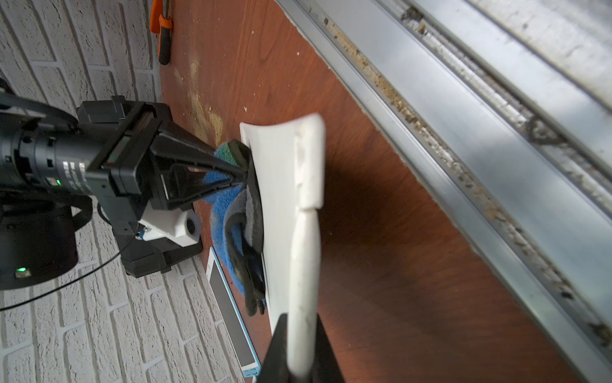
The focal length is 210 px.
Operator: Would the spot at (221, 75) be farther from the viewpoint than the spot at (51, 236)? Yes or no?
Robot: Yes
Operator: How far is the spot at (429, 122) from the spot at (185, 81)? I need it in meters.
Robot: From the spot at (429, 122) to the spot at (185, 81) it is 0.46 m.
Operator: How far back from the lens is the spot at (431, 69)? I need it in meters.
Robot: The picture puts the spot at (431, 69) at a depth of 0.11 m.
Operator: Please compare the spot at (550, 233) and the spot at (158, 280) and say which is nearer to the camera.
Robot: Comparing the spot at (550, 233) and the spot at (158, 280), the smaller distance from the camera belongs to the spot at (550, 233).
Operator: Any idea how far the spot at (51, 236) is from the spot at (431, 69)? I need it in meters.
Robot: The spot at (51, 236) and the spot at (431, 69) are 0.31 m apart.
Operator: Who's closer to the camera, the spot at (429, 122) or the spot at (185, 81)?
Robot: In this photo, of the spot at (429, 122) and the spot at (185, 81), the one closer to the camera is the spot at (429, 122).
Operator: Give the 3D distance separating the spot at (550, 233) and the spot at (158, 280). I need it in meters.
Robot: From the spot at (550, 233) to the spot at (158, 280) it is 0.81 m.
